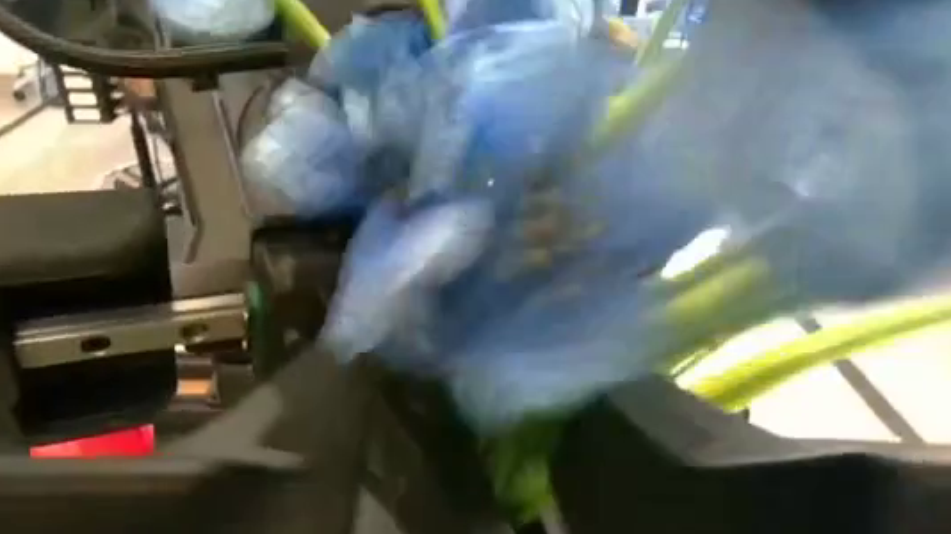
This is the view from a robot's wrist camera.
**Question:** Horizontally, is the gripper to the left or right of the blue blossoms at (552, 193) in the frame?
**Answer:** left

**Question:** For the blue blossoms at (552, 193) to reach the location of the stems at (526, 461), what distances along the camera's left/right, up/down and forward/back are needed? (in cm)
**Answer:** 0.1 left, then 4.3 down, then 1.2 forward

